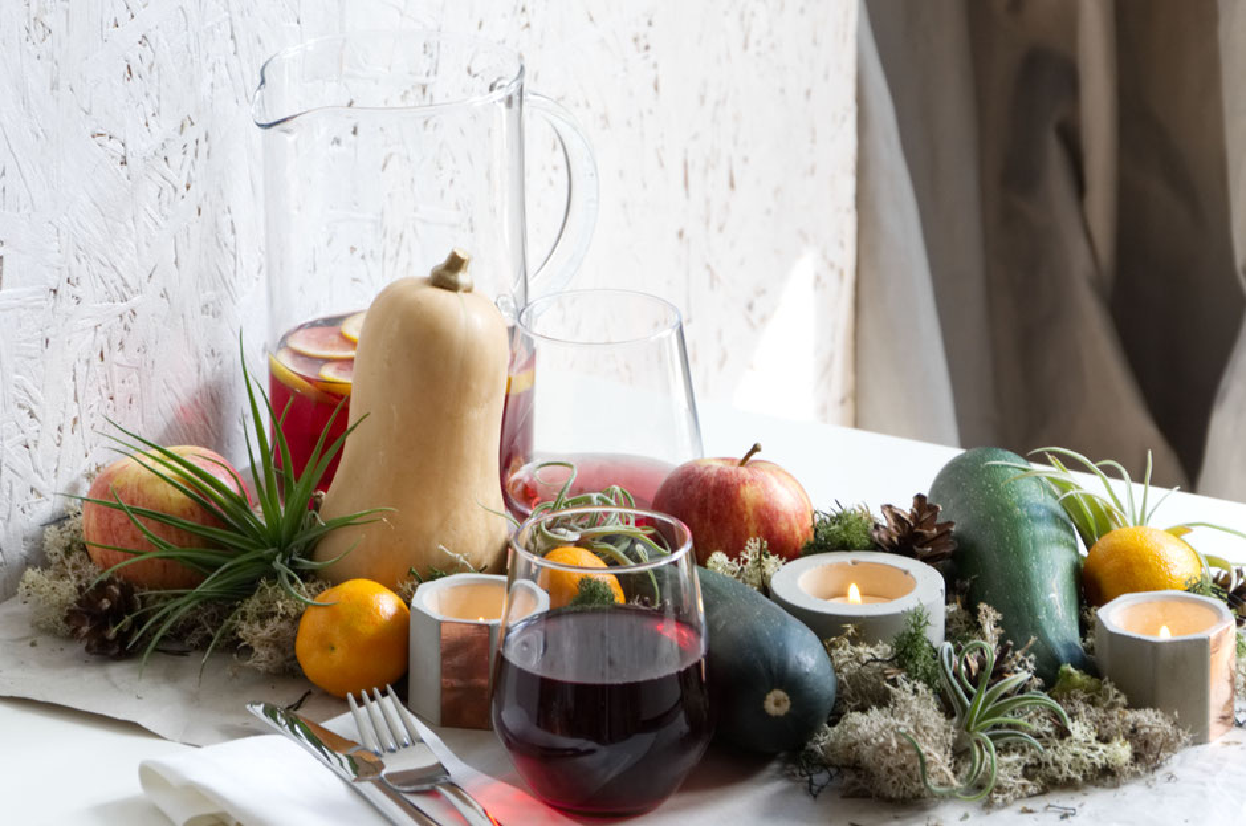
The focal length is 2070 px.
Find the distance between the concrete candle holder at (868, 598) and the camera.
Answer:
Close to 96.3 cm.
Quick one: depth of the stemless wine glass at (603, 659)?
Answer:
About 81.9 cm.
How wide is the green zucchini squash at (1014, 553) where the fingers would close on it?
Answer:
Maybe 5.8 cm.
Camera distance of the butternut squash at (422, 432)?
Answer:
Maybe 99.7 cm.
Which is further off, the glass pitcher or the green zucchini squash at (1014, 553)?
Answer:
The more distant is the glass pitcher.
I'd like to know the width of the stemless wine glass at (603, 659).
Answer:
Something like 8.4 cm.
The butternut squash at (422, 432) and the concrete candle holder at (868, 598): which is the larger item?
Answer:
The butternut squash is bigger.
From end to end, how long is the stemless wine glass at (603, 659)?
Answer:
Best guess, 12.3 cm.
